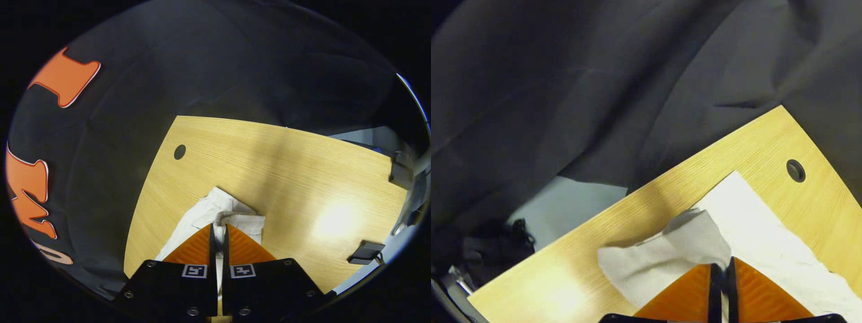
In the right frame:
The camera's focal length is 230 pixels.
So how far is the point at [746, 296] from the wooden table at [585, 246]? A rough figure will do.

Taking depth into account, the point at [746, 296] and the wooden table at [585, 246] are 186 millimetres apart.

Nearer to camera: the wooden table at [585, 246], or the point at [746, 296]?

Weighing the wooden table at [585, 246] against the point at [746, 296] for camera distance, the nearer is the point at [746, 296].

Estimate the distance that separates the point at [605, 270] and the point at [783, 310]. A rough figure will do.

Taking depth into account, the point at [605, 270] and the point at [783, 310] are 191 millimetres apart.

So how far away from us is the point at [605, 270] in this picture? A rough figure will do.

In camera coordinates, the point at [605, 270] has a depth of 211 millimetres.

What's the distance to the point at [818, 31] from the camera position? A rough figure will do.

Relative to the camera, the point at [818, 31] sits at a depth of 254 millimetres.

